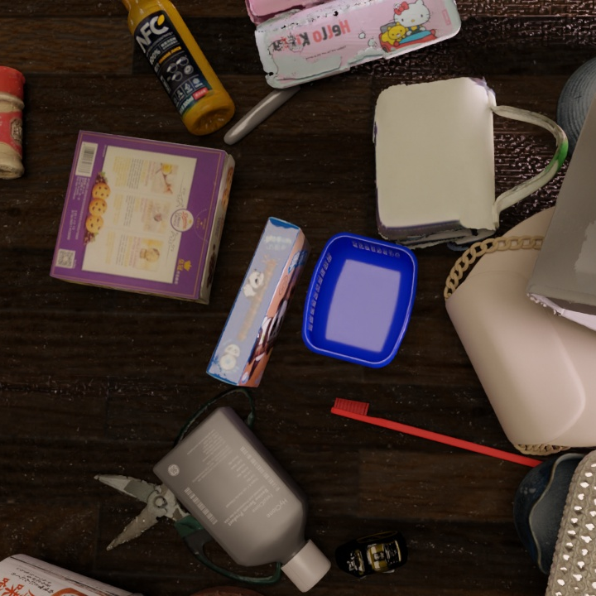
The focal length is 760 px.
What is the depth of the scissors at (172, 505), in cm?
72.4
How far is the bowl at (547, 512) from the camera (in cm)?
67.2
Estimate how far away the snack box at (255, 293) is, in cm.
70.5
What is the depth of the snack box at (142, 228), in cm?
71.9
